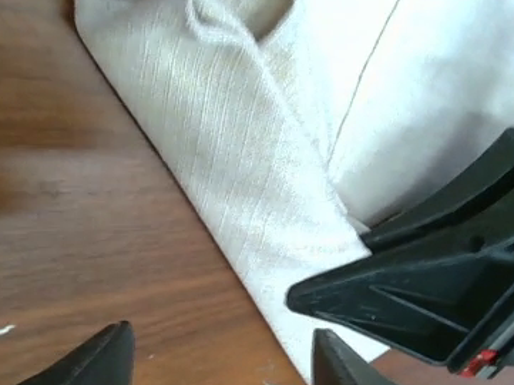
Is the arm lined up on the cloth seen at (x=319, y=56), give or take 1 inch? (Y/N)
N
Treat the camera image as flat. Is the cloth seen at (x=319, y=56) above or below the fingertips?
above
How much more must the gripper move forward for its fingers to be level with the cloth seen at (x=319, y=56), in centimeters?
11.1 centimeters
